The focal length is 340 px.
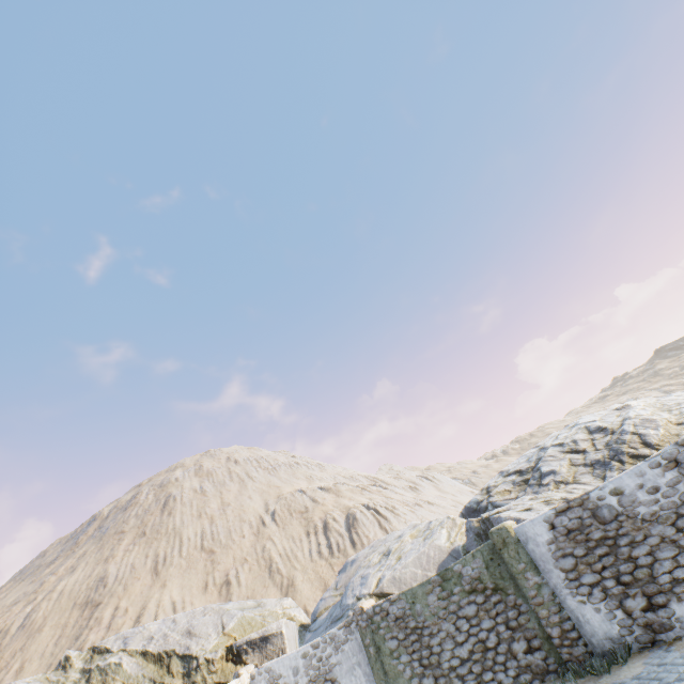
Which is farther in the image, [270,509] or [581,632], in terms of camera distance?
[270,509]

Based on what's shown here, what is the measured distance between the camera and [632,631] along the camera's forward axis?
25.1 ft

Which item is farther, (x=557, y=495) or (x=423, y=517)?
(x=423, y=517)

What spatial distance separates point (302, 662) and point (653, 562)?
1209 centimetres

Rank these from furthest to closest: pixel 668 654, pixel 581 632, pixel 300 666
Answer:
pixel 300 666, pixel 581 632, pixel 668 654

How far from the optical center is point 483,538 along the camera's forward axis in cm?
1304

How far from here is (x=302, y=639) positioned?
1881 centimetres

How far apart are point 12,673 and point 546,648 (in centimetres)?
5084

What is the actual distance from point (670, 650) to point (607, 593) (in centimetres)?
125

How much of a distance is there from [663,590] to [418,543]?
31.1ft

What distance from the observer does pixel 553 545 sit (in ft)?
29.5

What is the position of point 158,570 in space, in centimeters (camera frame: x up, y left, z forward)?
(-2892, 2323, 4334)

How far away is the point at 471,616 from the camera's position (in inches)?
389

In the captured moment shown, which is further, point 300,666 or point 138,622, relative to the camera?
point 138,622

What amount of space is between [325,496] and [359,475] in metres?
23.8

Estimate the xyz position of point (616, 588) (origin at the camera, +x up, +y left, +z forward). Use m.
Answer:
(-5.76, -6.41, 8.00)

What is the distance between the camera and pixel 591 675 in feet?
24.8

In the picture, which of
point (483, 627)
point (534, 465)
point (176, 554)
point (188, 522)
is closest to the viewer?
point (483, 627)

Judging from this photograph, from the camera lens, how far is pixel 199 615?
60.0 ft

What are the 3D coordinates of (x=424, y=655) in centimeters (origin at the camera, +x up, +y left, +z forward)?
(-962, -254, 1049)

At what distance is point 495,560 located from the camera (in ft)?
32.1

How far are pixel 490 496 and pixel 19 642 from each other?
53254 mm

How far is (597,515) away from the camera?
8.52 meters
